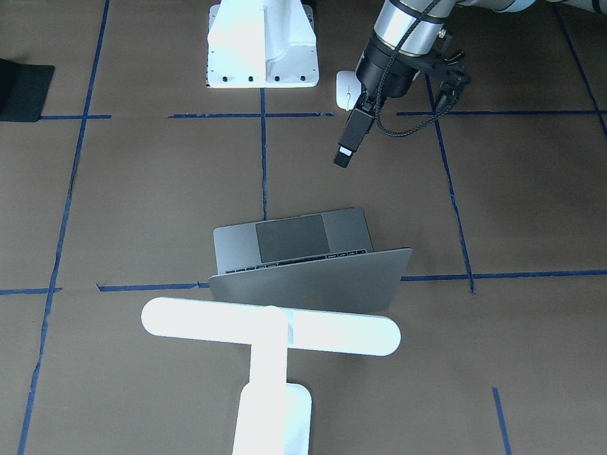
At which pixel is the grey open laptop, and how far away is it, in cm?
(328, 264), 64.2 cm
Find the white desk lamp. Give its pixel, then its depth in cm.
(274, 418), 41.6 cm
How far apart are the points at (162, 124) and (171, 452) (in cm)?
66.1
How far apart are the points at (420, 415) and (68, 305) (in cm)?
66.1
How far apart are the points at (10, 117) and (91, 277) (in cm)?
44.5
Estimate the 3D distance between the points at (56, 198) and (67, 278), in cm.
17.8
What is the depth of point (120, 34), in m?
1.074
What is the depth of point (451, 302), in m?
0.839
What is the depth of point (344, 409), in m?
0.751
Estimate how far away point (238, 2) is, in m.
0.924
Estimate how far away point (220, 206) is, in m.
0.900
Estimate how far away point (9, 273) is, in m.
0.817
